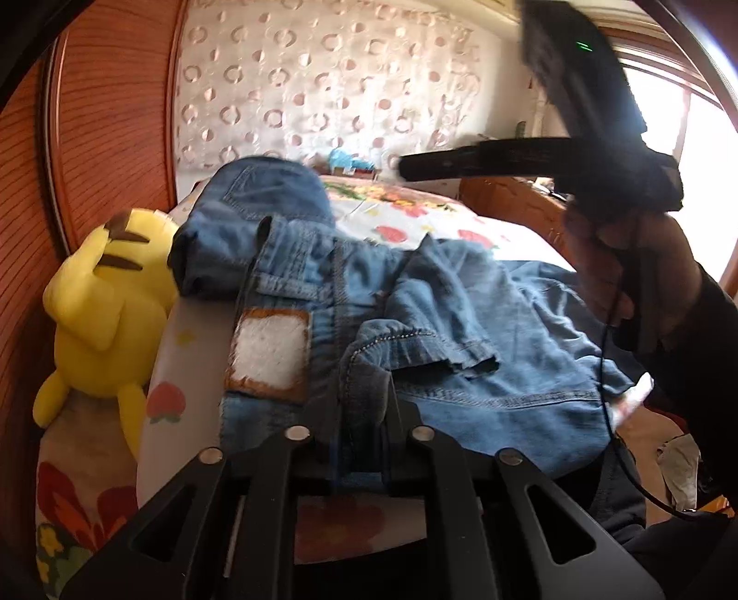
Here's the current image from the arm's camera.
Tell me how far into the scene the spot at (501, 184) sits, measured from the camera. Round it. Maybe 1.7 m.
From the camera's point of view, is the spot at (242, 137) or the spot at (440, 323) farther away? I think the spot at (242, 137).
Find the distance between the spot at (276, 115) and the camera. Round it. Approximately 1.5 m.
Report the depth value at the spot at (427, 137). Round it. Roughly 1.8 m.
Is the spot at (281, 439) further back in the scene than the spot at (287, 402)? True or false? False.
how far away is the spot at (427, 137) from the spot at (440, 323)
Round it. 2.1 m or so.
